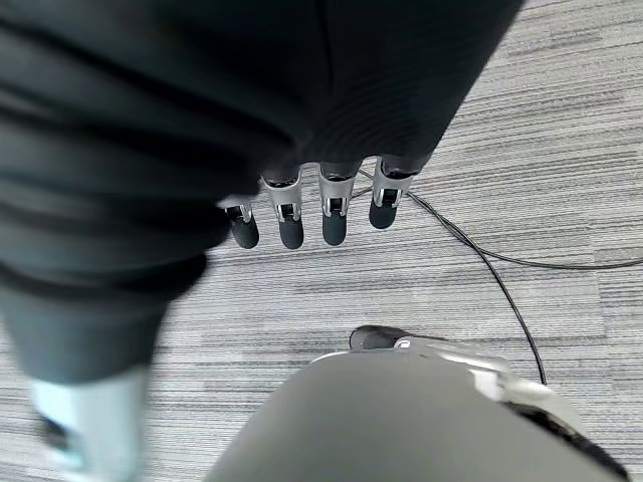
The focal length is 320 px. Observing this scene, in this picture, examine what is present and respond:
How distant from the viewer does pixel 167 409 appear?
763mm

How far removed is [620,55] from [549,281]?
41.9 centimetres

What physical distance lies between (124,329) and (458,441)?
0.158 metres

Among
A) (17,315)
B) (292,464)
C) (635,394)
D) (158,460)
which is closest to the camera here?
(17,315)

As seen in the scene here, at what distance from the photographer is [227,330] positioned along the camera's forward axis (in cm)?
72.3

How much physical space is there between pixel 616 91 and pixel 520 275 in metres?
0.360

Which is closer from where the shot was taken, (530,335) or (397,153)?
(397,153)

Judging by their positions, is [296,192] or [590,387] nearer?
[296,192]

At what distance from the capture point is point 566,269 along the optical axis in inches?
21.97

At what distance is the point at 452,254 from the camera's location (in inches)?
23.32

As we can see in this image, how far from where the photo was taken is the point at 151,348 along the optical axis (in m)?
0.118

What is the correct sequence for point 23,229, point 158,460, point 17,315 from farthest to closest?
point 158,460 → point 17,315 → point 23,229

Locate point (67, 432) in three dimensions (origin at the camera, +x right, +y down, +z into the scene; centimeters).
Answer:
(-9.5, 7.0, 12.6)

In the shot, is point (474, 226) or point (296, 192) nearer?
point (296, 192)

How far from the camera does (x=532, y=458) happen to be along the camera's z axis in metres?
0.154

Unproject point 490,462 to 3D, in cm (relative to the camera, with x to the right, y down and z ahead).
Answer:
(8.5, 9.6, 14.7)

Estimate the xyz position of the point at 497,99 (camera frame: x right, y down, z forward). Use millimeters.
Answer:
(354, -289, 589)

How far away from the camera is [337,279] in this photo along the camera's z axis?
0.652m

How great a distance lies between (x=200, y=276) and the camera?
0.089 meters

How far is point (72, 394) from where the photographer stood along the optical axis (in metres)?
0.114

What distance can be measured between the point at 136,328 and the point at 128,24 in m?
0.092

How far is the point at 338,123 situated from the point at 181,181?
0.116 feet

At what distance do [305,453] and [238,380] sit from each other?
0.611 metres
